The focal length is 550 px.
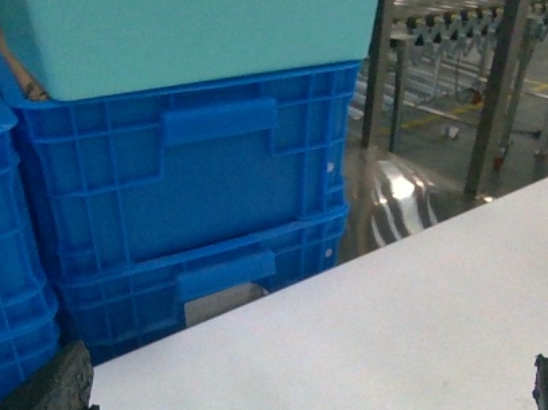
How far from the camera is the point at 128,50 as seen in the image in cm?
40.8

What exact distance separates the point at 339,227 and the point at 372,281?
78mm

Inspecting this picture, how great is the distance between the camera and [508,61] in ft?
3.886

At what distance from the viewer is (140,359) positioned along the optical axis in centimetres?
45.5

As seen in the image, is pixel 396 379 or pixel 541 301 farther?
pixel 541 301

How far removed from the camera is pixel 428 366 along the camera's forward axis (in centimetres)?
45.2

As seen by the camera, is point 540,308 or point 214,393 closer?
point 214,393

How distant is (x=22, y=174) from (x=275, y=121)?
0.716 ft

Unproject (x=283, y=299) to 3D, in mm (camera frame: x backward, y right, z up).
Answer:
(-535, 10, -94)

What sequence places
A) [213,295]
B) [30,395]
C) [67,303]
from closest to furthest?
1. [30,395]
2. [67,303]
3. [213,295]

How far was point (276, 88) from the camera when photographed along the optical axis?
496 millimetres

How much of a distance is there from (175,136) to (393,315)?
260 mm

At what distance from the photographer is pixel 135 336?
0.521 m

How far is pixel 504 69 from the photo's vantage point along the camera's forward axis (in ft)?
3.907

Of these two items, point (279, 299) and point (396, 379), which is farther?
point (279, 299)

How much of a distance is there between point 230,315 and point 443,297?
213mm

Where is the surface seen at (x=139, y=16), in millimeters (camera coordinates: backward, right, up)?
(-402, -97, 136)

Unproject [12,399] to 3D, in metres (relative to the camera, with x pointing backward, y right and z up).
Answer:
(-0.080, -0.039, -0.029)

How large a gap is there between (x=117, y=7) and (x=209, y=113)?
0.107 meters

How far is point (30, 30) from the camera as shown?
38.2 centimetres

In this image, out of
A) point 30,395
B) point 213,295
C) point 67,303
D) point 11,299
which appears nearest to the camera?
point 30,395

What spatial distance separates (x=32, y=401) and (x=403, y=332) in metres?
0.450

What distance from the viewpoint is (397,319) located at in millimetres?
508
